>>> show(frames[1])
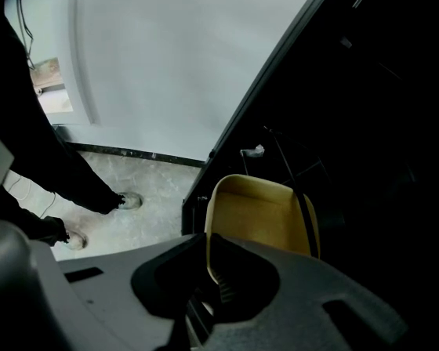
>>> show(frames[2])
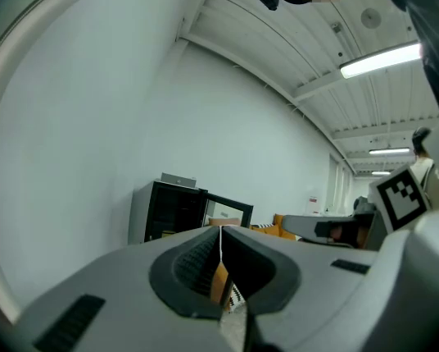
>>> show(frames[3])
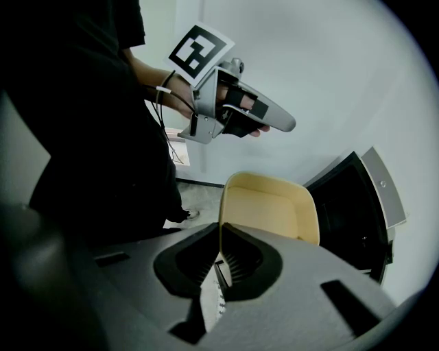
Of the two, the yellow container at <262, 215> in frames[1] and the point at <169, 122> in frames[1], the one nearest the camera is the yellow container at <262, 215> in frames[1].
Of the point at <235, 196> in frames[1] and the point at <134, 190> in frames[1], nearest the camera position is the point at <235, 196> in frames[1].
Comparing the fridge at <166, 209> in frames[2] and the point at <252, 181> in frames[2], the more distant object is the point at <252, 181> in frames[2].
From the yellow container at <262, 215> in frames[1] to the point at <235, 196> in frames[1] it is 4.6 cm.
